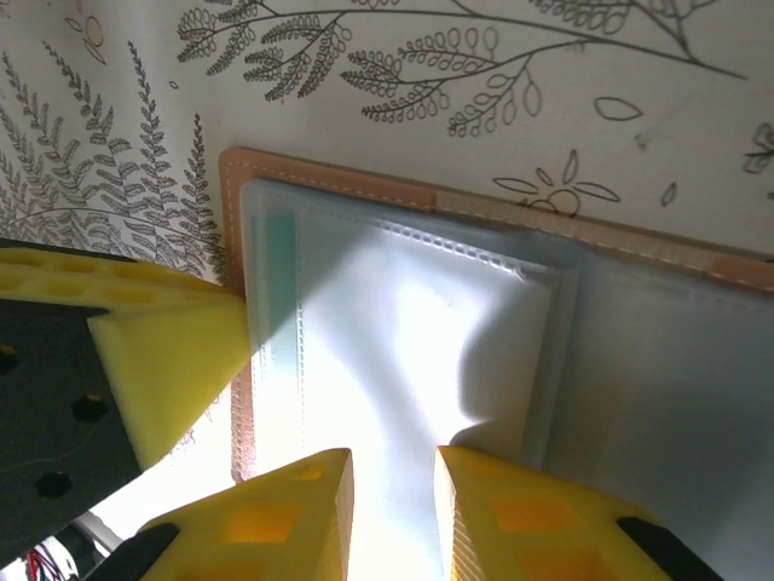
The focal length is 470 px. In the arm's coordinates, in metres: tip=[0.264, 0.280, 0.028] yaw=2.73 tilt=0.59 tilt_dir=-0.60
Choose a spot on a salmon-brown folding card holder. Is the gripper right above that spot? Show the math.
Salmon-brown folding card holder: at (426, 317)
Where the gripper would land: (429, 434)
Gap right in the image ≈ 0.001 m
Gap up in the image ≈ 0.029 m
Image right, in the arm's axes = (cos(yaw), sin(yaw)) = (cos(2.73), sin(2.73)) = (-0.916, 0.400)
Image up, in the arm's axes = (-sin(yaw), cos(yaw)) = (-0.400, -0.916)
Move = gap right × image right + gap up × image up = 0.001 × (-0.916, 0.400) + 0.029 × (-0.400, -0.916) = (-0.013, -0.026) m
Goal = tip + move = (0.264, 0.280) + (-0.013, -0.026) = (0.251, 0.254) m
Length of the move = √((-0.013)² + (-0.026)²) = 0.029 m
Lined up (within 0.02 m)? 0.029 ≥ 0.02, so no
